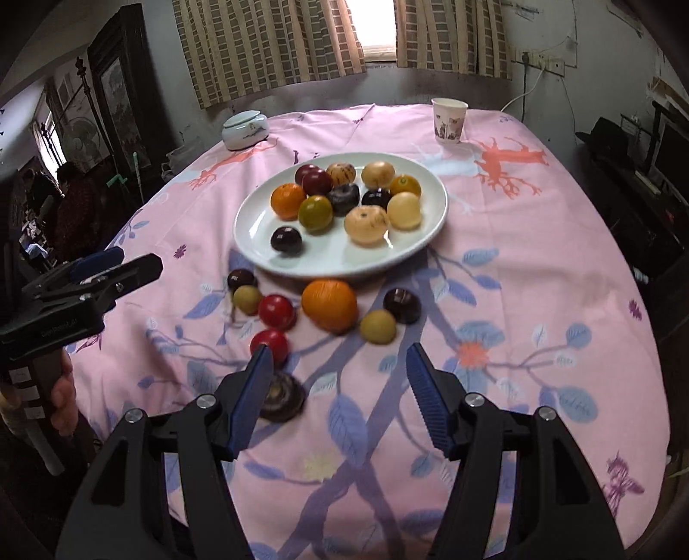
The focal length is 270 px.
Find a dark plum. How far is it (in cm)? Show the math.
Pixel: (286, 239)
Endpoints: (270, 240), (302, 240)
Size in the image = 302 - 270 = 32 px
Actual size ≈ 3.4 cm
Distance from the camera = focal length · actual size / size in the image = 270 · 3.4 / 32 = 28.7 cm
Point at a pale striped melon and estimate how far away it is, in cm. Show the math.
Pixel: (366, 224)
Endpoints: (343, 226), (388, 226)
Size in the image = 388 - 343 = 45 px
Actual size ≈ 4.5 cm
Distance from the camera = focal length · actual size / size in the image = 270 · 4.5 / 45 = 27.0 cm
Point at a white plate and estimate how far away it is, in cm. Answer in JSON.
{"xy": [254, 241], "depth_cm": 30.1}
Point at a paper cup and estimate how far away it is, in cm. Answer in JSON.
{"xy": [449, 119], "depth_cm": 39.7}
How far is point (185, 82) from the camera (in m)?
1.04
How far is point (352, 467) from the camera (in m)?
0.15
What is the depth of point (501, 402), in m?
0.15
